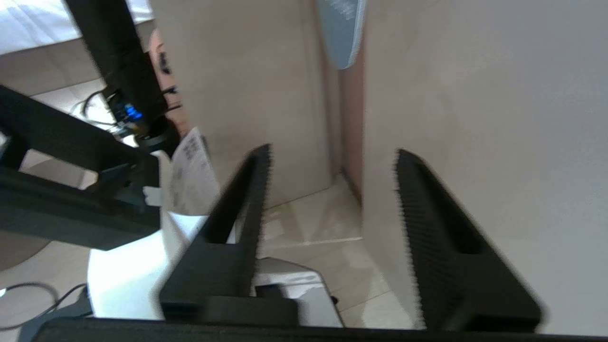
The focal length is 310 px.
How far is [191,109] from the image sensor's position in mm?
812

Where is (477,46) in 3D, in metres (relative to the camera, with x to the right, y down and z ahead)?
(0.186, -0.138, 0.328)

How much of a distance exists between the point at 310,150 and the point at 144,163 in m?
0.665

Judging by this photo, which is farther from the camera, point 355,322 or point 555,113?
point 355,322

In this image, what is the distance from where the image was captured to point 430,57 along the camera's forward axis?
1.337 ft

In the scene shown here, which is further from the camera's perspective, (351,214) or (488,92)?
(351,214)

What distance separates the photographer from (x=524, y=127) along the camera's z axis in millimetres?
308

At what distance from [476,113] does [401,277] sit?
552 millimetres

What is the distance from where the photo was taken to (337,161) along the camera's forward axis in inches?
45.80

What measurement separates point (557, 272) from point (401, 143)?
0.300 m

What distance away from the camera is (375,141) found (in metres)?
0.672

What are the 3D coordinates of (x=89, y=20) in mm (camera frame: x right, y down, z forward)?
(-420, -298, 588)

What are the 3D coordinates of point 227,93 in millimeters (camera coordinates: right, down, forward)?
(-203, -210, 799)

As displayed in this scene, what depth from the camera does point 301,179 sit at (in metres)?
1.101

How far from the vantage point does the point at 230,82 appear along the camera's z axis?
0.784 m

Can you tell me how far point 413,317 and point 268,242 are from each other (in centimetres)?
53.8

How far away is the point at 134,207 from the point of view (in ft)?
1.111

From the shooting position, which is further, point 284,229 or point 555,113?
point 284,229

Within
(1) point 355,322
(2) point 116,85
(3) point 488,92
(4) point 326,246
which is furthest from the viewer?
(4) point 326,246

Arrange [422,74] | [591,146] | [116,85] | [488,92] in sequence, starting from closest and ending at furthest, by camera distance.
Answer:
1. [591,146]
2. [488,92]
3. [422,74]
4. [116,85]

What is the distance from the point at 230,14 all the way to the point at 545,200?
0.675 metres

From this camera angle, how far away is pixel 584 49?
0.770 ft

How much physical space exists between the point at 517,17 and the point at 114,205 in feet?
1.416
